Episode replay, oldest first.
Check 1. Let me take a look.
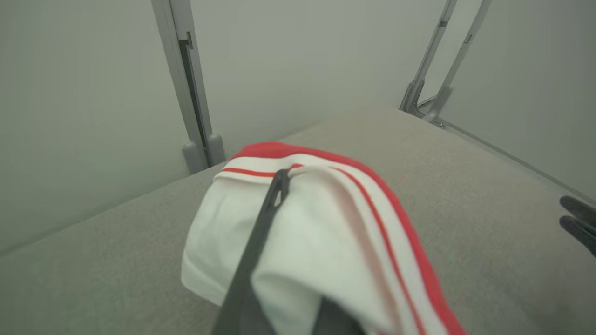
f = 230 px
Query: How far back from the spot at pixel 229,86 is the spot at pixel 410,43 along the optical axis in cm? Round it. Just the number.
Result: 31
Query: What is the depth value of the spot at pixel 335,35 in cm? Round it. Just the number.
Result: 66
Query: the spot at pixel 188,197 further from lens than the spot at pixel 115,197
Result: no
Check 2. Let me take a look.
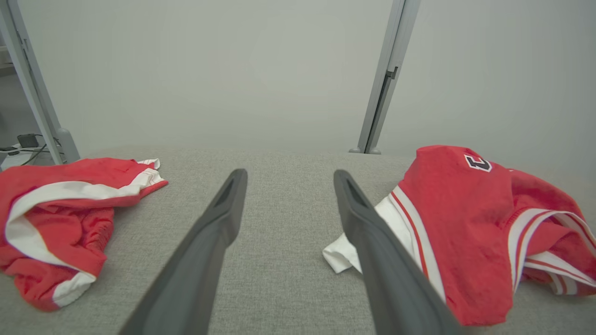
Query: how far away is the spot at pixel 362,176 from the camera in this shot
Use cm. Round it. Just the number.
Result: 37
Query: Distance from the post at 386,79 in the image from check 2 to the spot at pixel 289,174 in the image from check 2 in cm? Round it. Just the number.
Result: 50
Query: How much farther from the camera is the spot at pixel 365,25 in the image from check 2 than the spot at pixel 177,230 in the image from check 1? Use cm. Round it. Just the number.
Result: 29
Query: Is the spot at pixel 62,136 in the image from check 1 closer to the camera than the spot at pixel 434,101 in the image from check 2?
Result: yes
